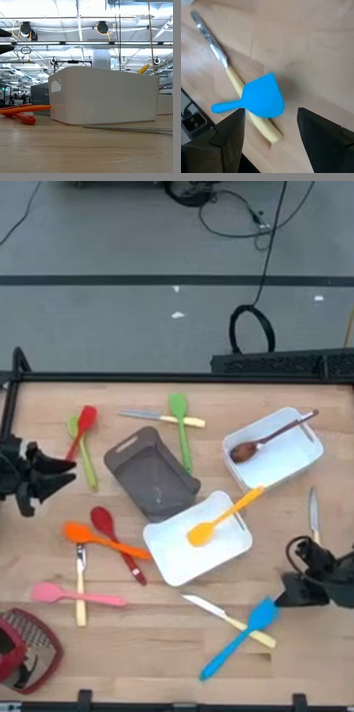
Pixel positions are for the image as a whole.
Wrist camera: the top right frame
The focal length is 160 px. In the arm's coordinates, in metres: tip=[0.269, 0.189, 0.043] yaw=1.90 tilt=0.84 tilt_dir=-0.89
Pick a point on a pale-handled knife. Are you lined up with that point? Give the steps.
Pale-handled knife: pixel (238, 85)
Where the gripper would land if lowered straight down: (305, 88)
Offset right in the image: about -0.080 m
Offset up in the image: about -0.032 m
Image right, in the arm's axes = (cos(yaw), sin(yaw)) = (cos(1.90), sin(1.90)) = (-0.323, 0.946)
Image up, in the arm's axes = (-sin(yaw), cos(yaw)) = (-0.946, -0.323)
Move = offset right * image right + offset up * image up = -0.080 * (-0.323, 0.946) + (-0.032) * (-0.946, -0.323) = (0.056, -0.065) m
Target = tip + move = (0.269, 0.189) + (0.056, -0.065) = (0.325, 0.124) m
Distance to move = sqrt(0.056^2 + (-0.065)^2) = 0.086 m
Lined up (within 0.02 m)? 0.086 >= 0.02, so no
